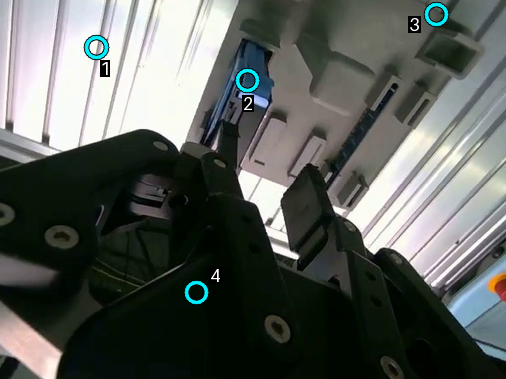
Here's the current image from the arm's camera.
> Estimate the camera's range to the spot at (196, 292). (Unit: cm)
7.3
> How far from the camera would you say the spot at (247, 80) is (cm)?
18.3
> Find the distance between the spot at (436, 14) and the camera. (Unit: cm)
29.9
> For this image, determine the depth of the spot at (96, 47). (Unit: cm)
32.4
